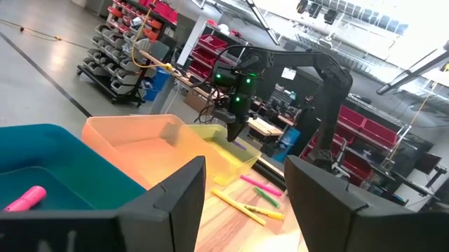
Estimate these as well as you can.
Q: lateral offset of the yellow marker at (219, 193) from the end effector's fingertips.
(a) left: 3 cm (b) right: 3 cm
Answer:
(a)
Which way is the pink marker at (35, 194) from the hand, and how far along each of the hand's axes?
(a) left: 23 cm; down: 11 cm; forward: 12 cm (b) left: 23 cm; up: 11 cm; forward: 12 cm (c) right: 23 cm; down: 11 cm; forward: 12 cm (d) right: 23 cm; up: 11 cm; forward: 12 cm
Answer:
(a)
How far does the hand have to reach forward to get level with the yellow marker at (219, 193)?
(a) 100 cm (b) 174 cm (c) 57 cm (d) 33 cm
Answer:
(d)
In camera terms, does the TCP go up or down to point at the yellow marker at (219, 193)?
(a) down (b) up
Answer:
(a)
